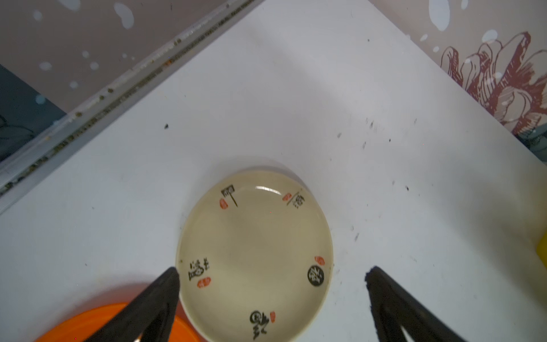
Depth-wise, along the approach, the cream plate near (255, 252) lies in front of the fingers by 0.08 m.
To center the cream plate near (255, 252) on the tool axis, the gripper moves 0.02 m left and 0.08 m down.
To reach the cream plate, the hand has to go left.
